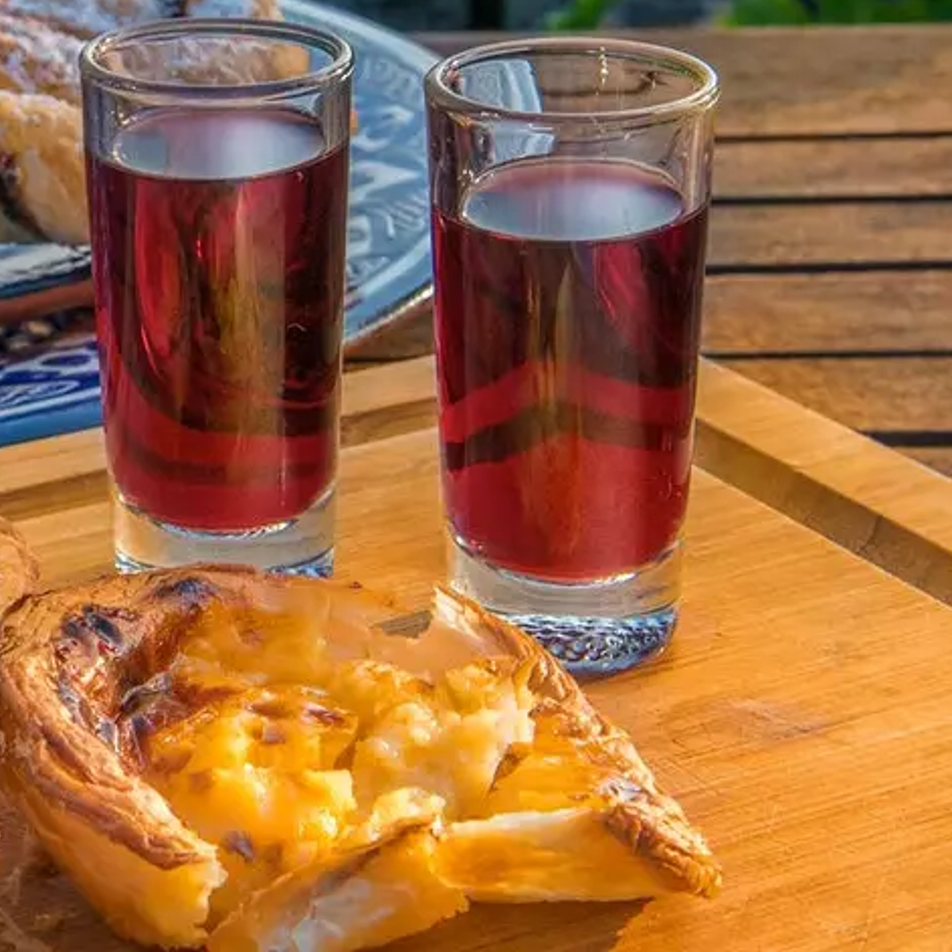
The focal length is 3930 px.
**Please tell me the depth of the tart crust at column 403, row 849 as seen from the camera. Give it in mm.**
The camera is 543 mm from the tart crust at column 403, row 849.

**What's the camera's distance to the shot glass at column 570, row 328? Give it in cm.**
It's roughly 59.9 cm from the lens.

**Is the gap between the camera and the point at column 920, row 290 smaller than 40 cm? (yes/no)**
No

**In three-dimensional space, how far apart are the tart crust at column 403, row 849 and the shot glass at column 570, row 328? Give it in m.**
0.095 m or so.

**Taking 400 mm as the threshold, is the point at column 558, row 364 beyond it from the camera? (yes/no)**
Yes

